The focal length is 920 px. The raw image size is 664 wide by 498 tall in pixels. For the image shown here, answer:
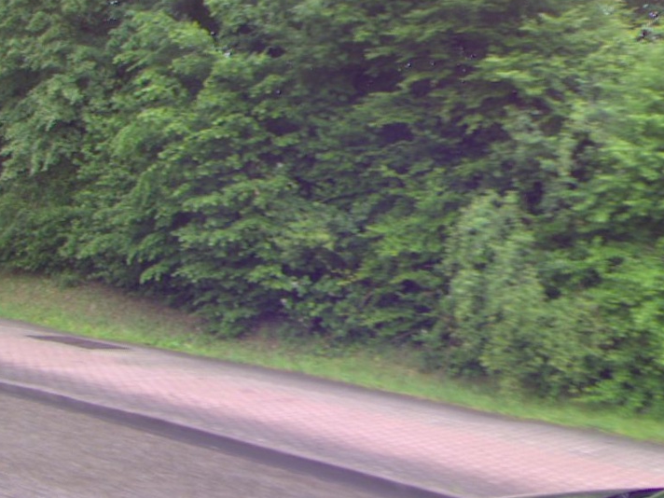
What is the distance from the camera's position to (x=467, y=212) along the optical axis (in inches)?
563

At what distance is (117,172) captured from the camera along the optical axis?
20040 mm

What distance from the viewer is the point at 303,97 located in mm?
17582

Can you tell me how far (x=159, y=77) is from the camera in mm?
18470

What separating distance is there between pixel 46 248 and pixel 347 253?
897cm

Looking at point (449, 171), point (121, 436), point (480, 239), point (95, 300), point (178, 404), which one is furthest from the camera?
point (95, 300)

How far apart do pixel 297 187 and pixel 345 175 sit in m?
1.09

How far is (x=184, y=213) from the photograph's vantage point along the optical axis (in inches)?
710

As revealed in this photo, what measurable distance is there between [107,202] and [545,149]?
9.95 m

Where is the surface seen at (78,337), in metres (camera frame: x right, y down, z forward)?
(-4.85, 1.63, 17.68)

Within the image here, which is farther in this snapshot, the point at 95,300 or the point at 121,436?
the point at 95,300

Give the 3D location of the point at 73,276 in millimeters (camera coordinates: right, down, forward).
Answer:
(-6281, 666, 22517)

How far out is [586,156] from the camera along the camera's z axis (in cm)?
1682

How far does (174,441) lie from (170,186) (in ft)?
32.6

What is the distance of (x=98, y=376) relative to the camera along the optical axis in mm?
12173

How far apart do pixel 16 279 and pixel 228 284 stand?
8049 mm

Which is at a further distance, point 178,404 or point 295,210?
point 295,210

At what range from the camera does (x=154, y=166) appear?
19.7 meters

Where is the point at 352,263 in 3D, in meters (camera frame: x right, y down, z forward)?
(0.40, 0.28, 18.29)

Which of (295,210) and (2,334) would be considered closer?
(2,334)

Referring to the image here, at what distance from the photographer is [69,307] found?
2133 centimetres

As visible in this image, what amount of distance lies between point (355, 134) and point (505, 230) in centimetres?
337

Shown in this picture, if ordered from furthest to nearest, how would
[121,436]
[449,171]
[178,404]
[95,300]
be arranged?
1. [95,300]
2. [449,171]
3. [178,404]
4. [121,436]
